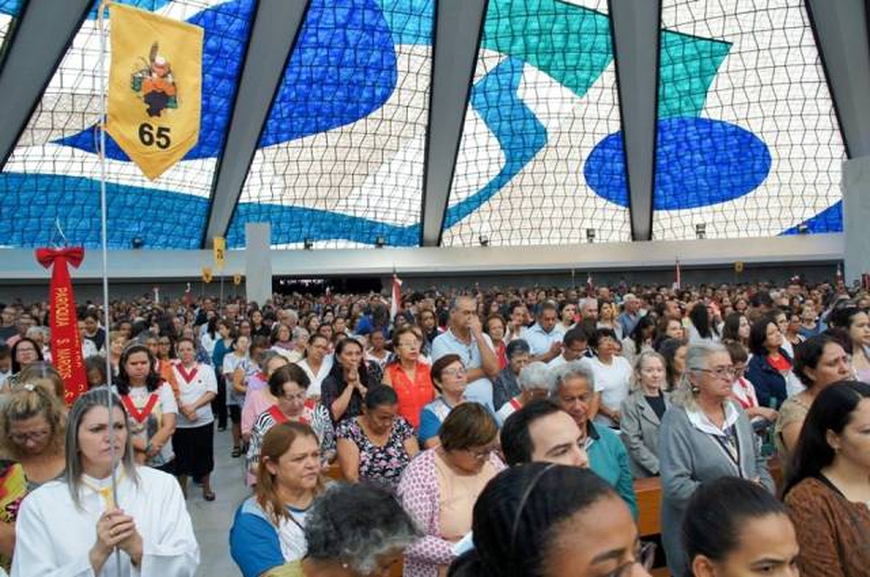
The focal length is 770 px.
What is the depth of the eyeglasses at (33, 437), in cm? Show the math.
Edges: (10, 439), (50, 435)
Real size: about 22.9 cm
Size in pixels = sqrt((50 - 10)^2 + (439 - 435)^2) = 40 px
Depth = focal length * real size / size in pixels = 770 * 22.9 / 40 = 440.8 cm
